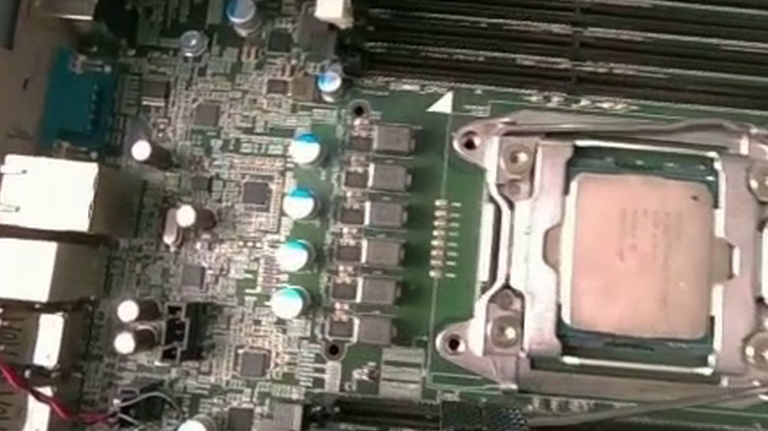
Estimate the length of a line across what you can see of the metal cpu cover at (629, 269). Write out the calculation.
Actual size ≈ 7.5 cm
Edges: (623, 398), (637, 121)
Size in pixels = √((637 − 623)² + (398 − 121)²) = 277 px
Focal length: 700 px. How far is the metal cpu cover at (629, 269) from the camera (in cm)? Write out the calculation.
Depth = focal length × actual size / size in pixels = 700 × 7.5 / 277 = 19.0 cm
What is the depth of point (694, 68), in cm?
20.0
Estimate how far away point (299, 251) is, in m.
0.18
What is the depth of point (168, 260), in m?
0.19
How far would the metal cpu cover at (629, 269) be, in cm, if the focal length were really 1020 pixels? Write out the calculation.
Depth = focal length × actual size / size in pixels = 1020 × 7.5 / 277 = 27.6 cm
